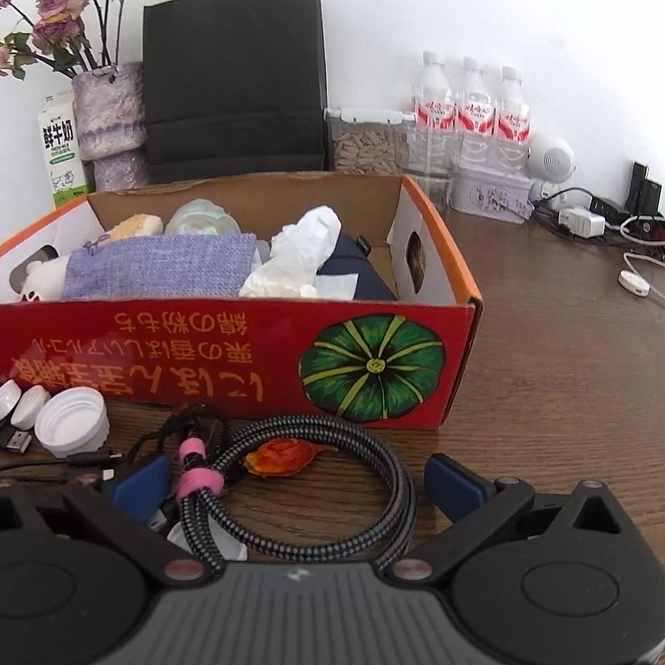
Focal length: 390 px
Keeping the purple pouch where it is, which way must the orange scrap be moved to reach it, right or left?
left
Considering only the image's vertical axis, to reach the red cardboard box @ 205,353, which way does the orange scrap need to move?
up
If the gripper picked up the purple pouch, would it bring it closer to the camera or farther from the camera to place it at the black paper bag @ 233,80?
farther
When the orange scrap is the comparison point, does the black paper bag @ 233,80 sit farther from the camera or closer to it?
farther
